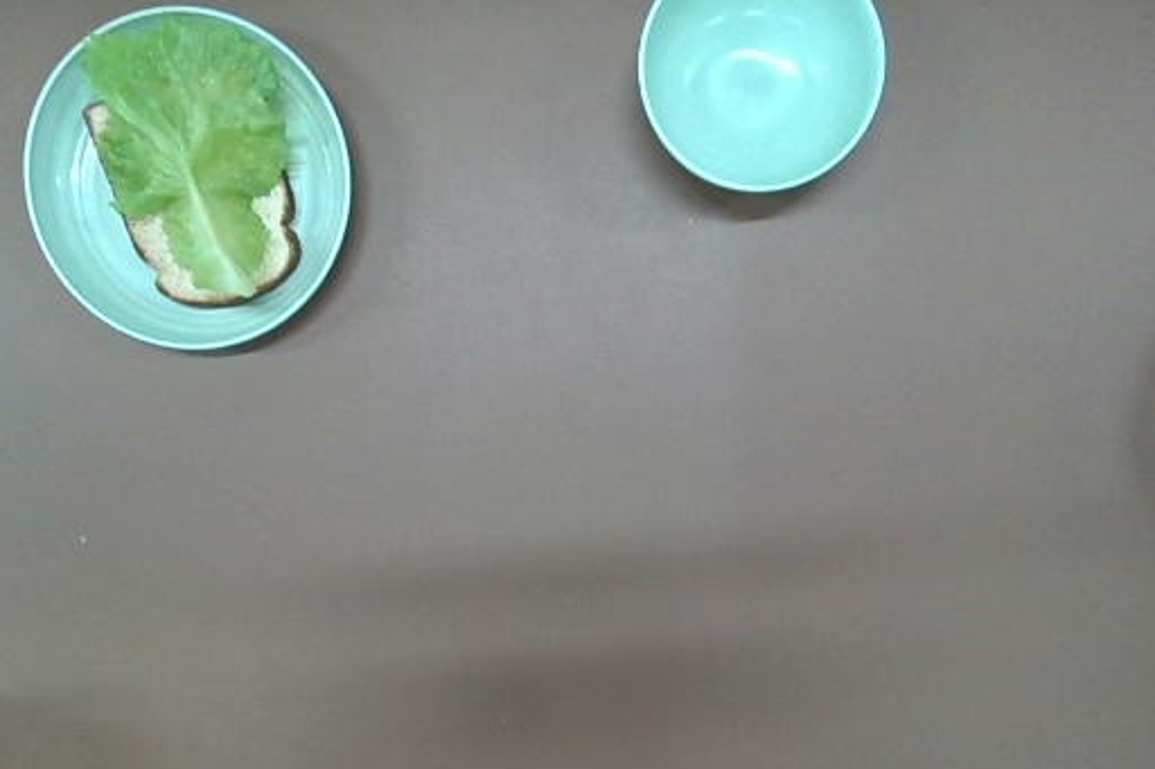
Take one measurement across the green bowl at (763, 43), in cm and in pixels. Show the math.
True size ~ 13.5 cm
Edges: (639, 67), (883, 67)
Size in the image = 883 - 639 = 244 px
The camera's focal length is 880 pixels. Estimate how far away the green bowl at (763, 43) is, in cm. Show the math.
Depth = focal length * true size / size in the image = 880 * 13.5 / 244 = 48.7 cm
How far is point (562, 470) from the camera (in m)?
0.562
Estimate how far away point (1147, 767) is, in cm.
57.2
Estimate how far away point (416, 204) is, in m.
0.547
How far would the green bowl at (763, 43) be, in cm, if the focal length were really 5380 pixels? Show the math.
Depth = focal length * true size / size in the image = 5380 * 13.5 / 244 = 297.7 cm
